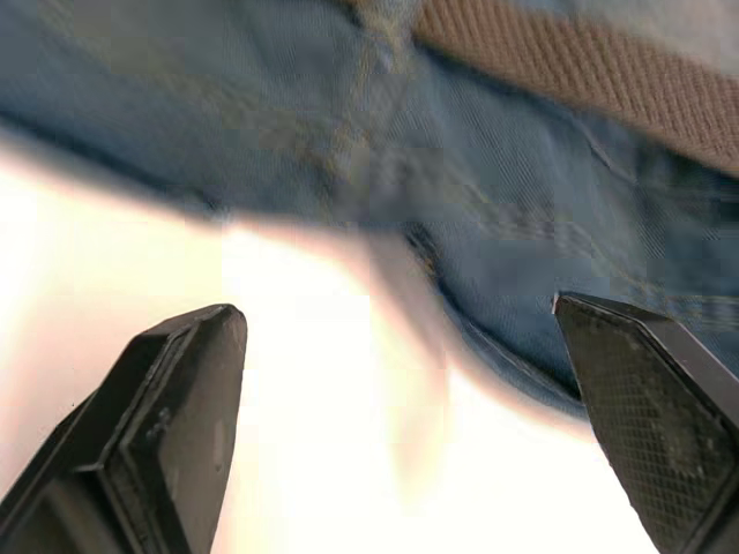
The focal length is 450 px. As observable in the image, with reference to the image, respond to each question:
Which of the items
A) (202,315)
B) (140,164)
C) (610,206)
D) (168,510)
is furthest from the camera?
(610,206)

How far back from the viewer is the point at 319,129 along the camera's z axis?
0.114 m

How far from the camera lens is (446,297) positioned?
138mm

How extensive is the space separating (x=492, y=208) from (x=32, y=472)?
114 millimetres

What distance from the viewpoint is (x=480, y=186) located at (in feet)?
0.419

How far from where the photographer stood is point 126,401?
0.060m

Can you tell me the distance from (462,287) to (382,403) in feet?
0.134

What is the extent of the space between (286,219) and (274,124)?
2.4cm

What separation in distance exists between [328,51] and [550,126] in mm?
70

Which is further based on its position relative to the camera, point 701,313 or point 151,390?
point 701,313

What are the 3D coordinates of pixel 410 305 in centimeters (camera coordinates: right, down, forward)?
(1.2, 0.9, 13.3)

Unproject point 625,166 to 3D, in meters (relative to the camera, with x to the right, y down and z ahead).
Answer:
(0.085, -0.035, 0.149)

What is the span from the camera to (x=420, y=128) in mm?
120

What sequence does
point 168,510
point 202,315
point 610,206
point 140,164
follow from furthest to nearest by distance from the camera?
1. point 610,206
2. point 140,164
3. point 202,315
4. point 168,510

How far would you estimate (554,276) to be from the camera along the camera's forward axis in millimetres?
136

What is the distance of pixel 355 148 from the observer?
116 millimetres

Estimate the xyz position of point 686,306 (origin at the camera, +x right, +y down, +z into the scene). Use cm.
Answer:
(10.8, 1.1, 15.3)

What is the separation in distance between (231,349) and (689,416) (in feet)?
0.246

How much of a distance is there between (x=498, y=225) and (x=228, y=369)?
83 millimetres

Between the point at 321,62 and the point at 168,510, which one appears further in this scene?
the point at 321,62

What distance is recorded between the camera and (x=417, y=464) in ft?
0.407

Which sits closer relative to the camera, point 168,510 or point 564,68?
point 168,510

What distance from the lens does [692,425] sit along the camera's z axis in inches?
2.37
